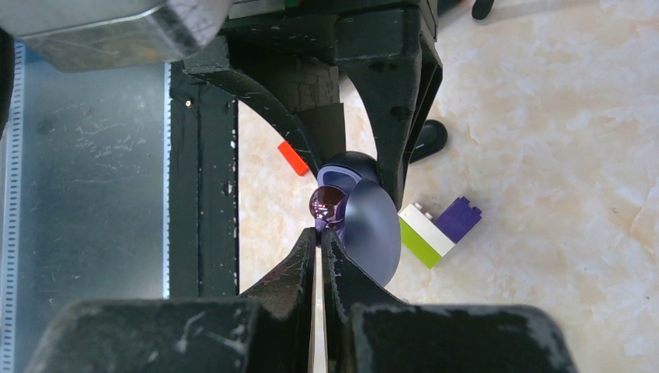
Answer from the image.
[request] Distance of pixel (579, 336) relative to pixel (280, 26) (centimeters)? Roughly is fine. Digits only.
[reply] 41
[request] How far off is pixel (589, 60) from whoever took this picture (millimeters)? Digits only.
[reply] 347
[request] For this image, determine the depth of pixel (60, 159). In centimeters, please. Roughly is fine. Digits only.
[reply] 60
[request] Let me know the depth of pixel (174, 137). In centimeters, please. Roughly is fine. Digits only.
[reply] 51
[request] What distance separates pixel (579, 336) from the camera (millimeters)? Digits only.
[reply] 338
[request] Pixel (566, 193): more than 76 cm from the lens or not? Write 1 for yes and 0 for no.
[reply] 0
